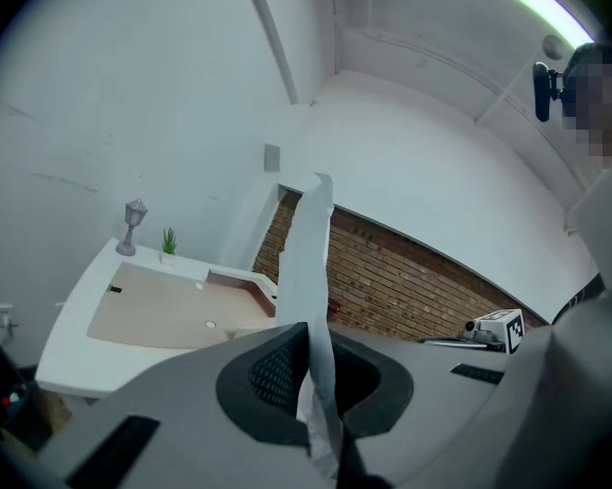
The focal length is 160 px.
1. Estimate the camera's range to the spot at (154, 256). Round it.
I'd estimate 0.47 metres.
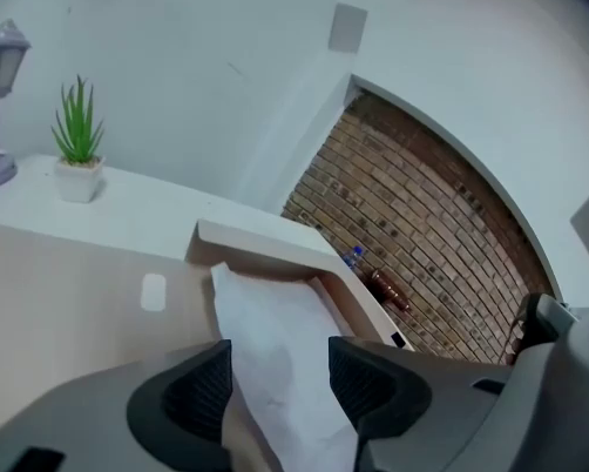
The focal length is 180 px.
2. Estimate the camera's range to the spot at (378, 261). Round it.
I'd estimate 0.88 metres.
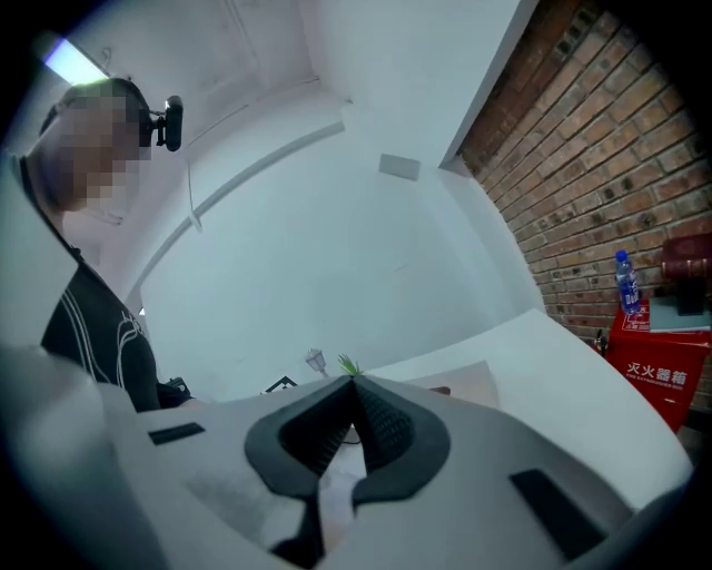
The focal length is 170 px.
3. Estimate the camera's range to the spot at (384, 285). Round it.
I'd estimate 0.80 metres.
